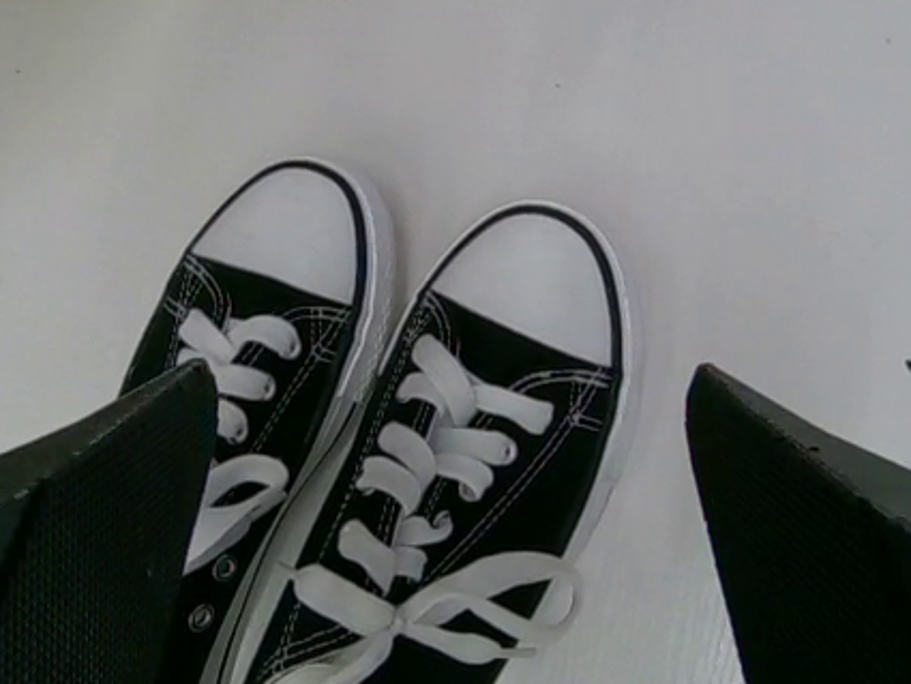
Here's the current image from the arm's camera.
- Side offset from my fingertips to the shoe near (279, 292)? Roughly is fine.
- Left by 61 mm
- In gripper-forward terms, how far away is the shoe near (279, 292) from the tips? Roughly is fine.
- Approx. 103 mm
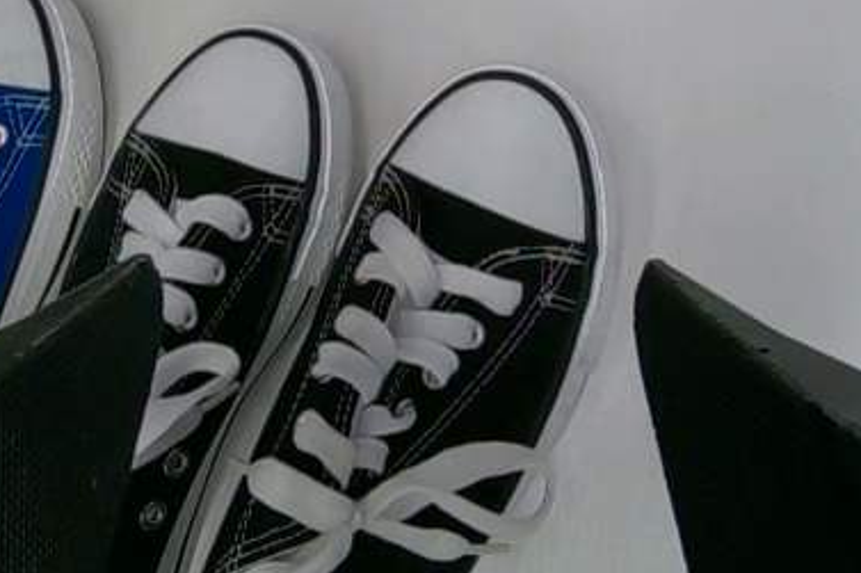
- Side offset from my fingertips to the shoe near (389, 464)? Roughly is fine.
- Left by 3 mm
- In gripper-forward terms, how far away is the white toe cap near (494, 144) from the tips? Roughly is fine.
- Approx. 110 mm
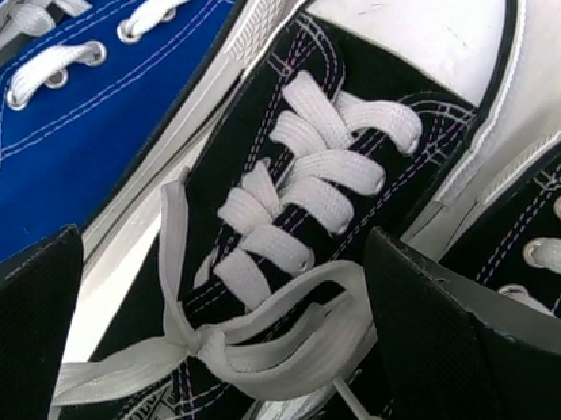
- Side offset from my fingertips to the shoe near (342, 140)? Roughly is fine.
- Right by 36 mm
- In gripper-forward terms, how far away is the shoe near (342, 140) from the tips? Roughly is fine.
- Approx. 30 mm
